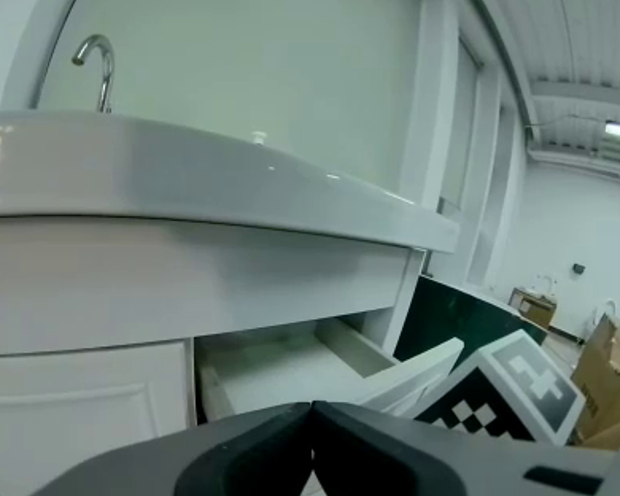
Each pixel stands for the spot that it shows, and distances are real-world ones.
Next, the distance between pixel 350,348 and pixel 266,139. I get 28.4 inches.
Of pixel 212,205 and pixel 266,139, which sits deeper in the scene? That's pixel 266,139.
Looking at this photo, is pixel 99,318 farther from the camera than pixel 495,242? No
